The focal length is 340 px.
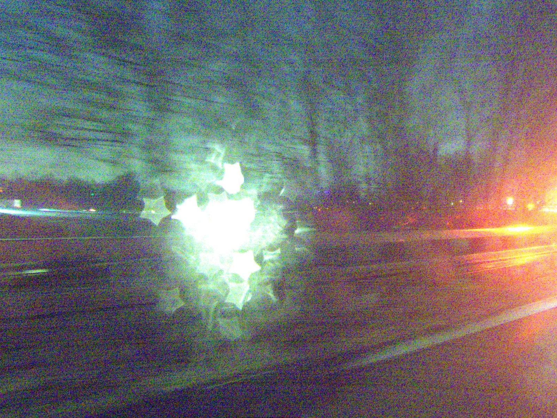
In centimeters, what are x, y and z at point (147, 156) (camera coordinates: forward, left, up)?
(888, 344, 131)

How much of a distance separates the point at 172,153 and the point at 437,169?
869 centimetres

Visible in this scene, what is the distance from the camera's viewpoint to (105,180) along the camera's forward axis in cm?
1203

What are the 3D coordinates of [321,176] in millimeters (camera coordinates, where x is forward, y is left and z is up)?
(12502, -1546, 1134)

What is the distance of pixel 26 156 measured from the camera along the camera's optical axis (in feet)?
26.3

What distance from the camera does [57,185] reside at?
21.7 feet

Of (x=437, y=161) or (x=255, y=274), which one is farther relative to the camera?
(x=255, y=274)

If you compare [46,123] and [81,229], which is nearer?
[81,229]

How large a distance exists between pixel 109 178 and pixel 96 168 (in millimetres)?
1807

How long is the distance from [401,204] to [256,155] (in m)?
16.0

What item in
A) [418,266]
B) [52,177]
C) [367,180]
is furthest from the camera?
[367,180]

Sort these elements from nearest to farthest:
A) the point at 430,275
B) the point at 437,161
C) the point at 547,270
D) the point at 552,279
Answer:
the point at 430,275, the point at 552,279, the point at 547,270, the point at 437,161

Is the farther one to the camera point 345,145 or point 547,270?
point 345,145

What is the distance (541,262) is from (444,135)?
4.34m

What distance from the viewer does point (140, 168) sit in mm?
10006

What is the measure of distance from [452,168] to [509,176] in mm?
11935

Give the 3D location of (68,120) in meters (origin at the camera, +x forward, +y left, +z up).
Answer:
(6.84, 4.26, 1.74)

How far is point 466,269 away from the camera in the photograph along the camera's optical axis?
22.3 ft

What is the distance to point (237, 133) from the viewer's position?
808cm

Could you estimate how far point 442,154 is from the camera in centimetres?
1101

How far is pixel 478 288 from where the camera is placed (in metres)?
6.47

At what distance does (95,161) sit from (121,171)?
944 millimetres

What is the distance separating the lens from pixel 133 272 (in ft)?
34.3
